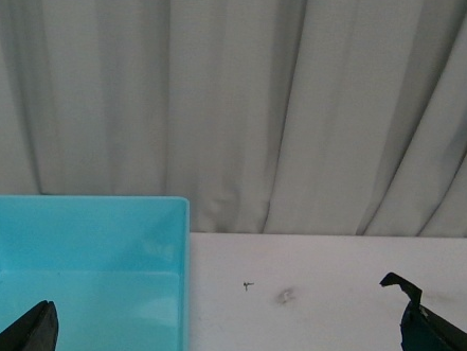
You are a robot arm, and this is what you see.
<question>my fingertips and the bin seen at [185, 274], less than 60 cm apart?
a: No b: Yes</question>
<answer>b</answer>
